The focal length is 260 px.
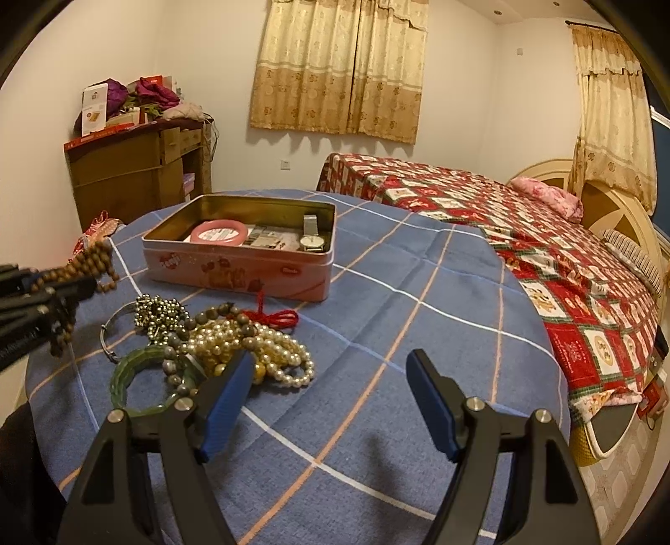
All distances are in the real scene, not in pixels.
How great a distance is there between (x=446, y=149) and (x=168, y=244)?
9.387 ft

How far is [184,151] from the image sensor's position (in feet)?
4.055

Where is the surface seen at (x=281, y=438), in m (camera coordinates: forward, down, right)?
(0.129, 0.088, -0.027)

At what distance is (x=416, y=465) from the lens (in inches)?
4.52

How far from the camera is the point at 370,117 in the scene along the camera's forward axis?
1.882 m

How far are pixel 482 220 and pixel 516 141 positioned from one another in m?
2.434

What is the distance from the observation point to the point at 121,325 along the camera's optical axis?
0.175 m

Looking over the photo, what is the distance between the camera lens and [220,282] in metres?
0.231

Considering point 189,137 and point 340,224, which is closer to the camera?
point 340,224

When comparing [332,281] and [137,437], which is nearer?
[137,437]

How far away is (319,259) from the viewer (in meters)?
0.215

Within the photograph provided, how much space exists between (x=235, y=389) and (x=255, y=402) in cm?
7.0

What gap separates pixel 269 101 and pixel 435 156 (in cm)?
173.1

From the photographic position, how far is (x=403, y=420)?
0.143 m

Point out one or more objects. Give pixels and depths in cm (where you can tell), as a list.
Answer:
- wooden cabinet (134,167): 84.4 cm
- green bangle (125,377)
- blue plaid cloth (397,301): 24.9 cm
- red patterned cover (524,234): 43.8 cm

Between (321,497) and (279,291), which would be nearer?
(321,497)

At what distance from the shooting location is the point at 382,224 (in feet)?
1.330

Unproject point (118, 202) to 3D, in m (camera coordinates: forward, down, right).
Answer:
(0.909, -0.413, -1.033)
